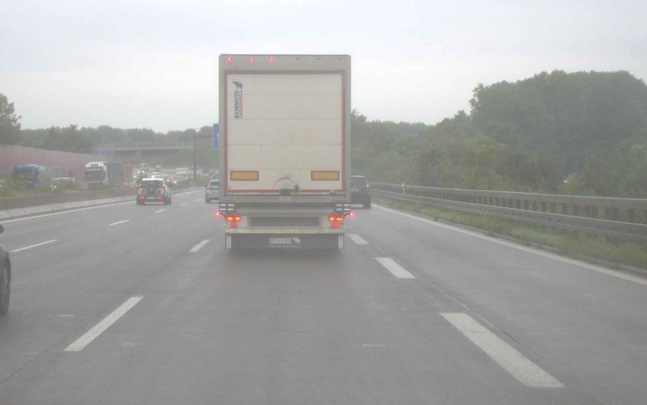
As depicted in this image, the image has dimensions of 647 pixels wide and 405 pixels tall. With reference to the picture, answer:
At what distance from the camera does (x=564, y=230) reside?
35.2 metres

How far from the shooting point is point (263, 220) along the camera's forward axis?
27749mm

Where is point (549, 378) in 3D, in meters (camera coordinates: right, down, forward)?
(1.76, 1.35, 11.39)

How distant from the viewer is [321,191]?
91.1 ft

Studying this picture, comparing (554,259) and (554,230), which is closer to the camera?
(554,259)

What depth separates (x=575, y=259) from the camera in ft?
91.8

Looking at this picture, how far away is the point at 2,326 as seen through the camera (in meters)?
15.1

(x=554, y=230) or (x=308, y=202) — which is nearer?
(x=308, y=202)

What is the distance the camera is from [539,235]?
35179 millimetres

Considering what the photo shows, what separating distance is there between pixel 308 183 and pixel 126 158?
347 cm

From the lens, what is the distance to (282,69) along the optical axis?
90.9 feet

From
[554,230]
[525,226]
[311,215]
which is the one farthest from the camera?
[525,226]

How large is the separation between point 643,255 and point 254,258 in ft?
23.9

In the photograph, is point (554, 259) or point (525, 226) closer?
point (554, 259)

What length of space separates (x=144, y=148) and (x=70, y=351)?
47.9 feet

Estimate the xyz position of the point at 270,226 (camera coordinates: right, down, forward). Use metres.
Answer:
(-1.01, 0.46, 27.82)

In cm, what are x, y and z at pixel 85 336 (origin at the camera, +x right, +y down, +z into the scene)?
(-235, 131, 1439)

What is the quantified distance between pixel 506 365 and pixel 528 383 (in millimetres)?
991

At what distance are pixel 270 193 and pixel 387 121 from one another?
102 inches

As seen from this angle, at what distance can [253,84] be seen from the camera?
2769cm

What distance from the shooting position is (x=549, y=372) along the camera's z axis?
11.7 metres

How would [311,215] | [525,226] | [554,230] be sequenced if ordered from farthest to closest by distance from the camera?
[525,226], [554,230], [311,215]

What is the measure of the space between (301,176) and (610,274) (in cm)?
667
